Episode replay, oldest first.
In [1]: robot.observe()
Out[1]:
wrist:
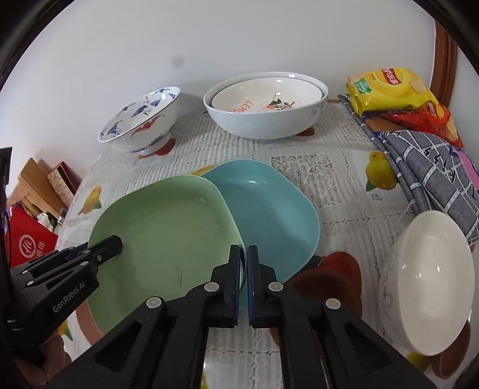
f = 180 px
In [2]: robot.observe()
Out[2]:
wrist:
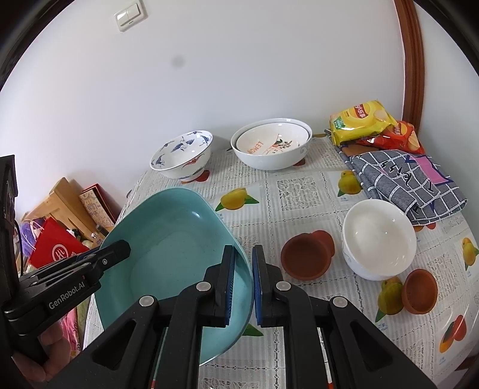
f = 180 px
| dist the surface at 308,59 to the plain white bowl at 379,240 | 18.2 in. |
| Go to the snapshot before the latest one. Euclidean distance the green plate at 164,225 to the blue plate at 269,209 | 4.2 in. |
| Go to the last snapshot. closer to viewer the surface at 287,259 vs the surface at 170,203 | The surface at 170,203. |
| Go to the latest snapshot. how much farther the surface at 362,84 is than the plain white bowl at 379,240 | 5.9 in. |
